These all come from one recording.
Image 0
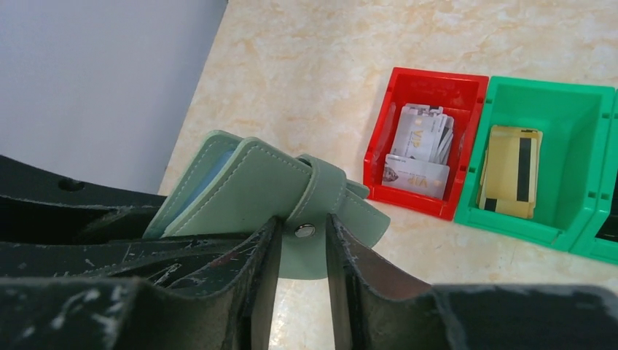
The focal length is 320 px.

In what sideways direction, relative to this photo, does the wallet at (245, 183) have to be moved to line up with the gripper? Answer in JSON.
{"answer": "right"}

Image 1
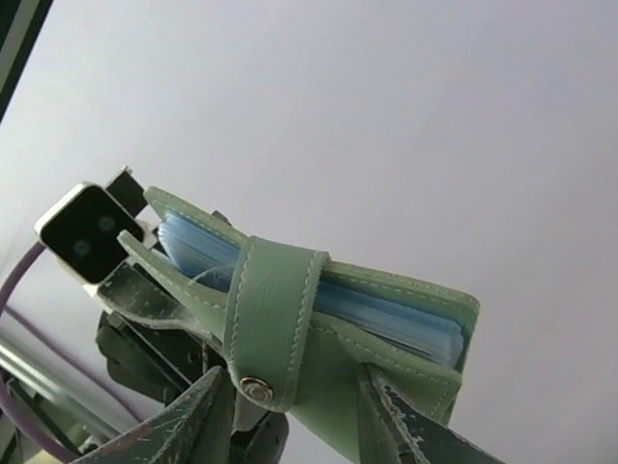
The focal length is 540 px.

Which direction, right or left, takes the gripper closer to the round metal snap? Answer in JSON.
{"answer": "left"}

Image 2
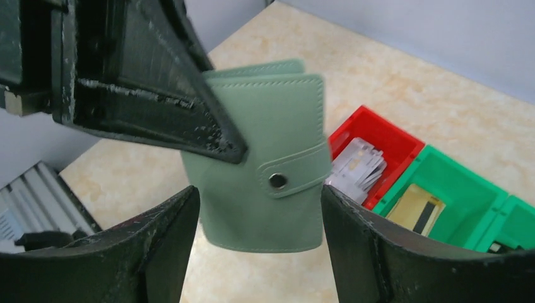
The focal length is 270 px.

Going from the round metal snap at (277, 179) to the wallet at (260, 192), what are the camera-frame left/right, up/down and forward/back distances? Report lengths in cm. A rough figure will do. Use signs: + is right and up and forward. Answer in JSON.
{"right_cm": -1, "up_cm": -1, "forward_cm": 0}

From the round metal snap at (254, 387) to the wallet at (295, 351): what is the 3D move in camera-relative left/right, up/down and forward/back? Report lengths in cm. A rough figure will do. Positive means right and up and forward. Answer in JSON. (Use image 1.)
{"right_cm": 1, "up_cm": 1, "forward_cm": -1}

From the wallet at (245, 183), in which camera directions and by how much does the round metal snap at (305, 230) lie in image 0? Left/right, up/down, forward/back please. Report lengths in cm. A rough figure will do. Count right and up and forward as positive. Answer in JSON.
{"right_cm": 2, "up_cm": -2, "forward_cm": 2}

